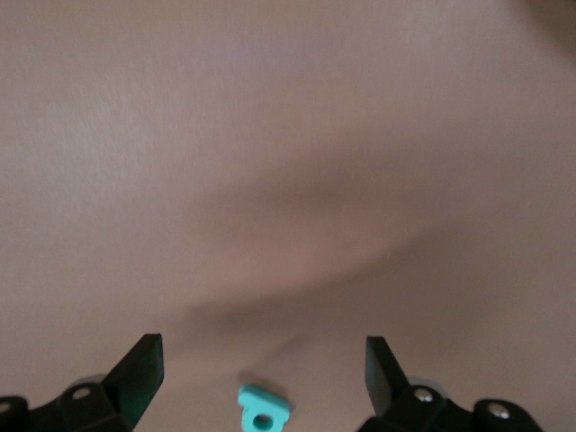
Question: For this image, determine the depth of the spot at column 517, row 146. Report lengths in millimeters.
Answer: I'd estimate 186 mm.

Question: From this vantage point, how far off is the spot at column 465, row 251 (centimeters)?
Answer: The camera is 19.4 cm from the spot at column 465, row 251.

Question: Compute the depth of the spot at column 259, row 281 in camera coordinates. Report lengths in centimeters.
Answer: It's about 19.0 cm away.

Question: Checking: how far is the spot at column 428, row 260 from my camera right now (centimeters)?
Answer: About 19.4 cm from the camera.

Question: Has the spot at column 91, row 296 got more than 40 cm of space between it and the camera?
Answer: no

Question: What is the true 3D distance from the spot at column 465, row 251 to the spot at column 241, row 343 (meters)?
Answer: roughly 0.136 m

